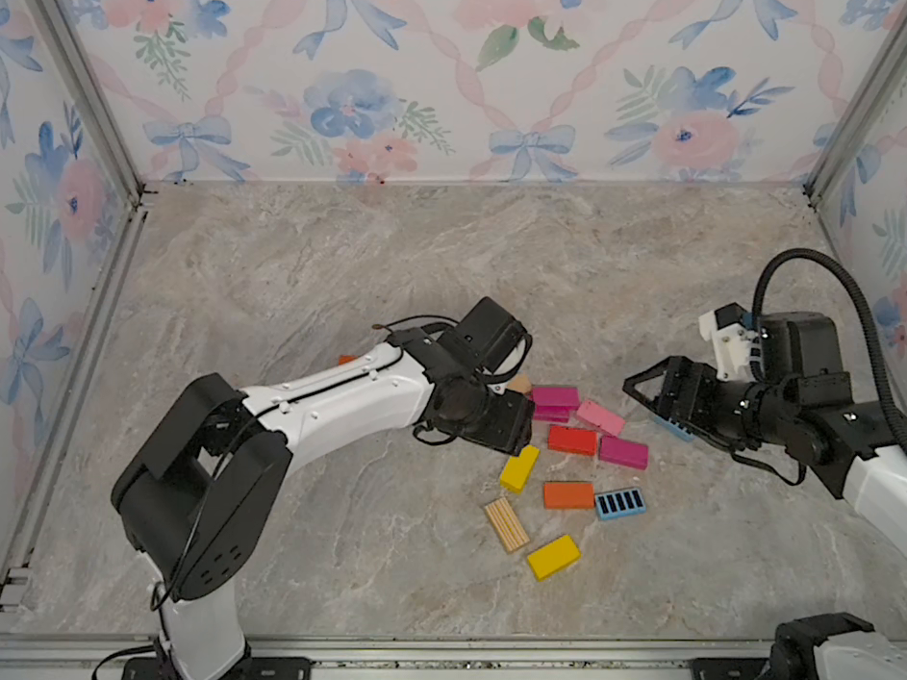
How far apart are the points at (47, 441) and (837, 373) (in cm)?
97.2
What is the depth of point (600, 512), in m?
0.88
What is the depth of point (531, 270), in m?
1.13
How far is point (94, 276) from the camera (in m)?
1.17
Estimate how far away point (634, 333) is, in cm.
105.7
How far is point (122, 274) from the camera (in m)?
1.15
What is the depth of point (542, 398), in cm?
96.6
